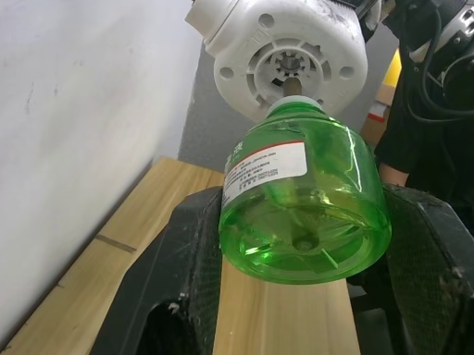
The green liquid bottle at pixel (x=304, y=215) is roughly 3.7 cm across.
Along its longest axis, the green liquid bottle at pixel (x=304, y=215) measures 5.5 cm.
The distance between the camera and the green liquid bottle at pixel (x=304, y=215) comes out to 8.1 cm.
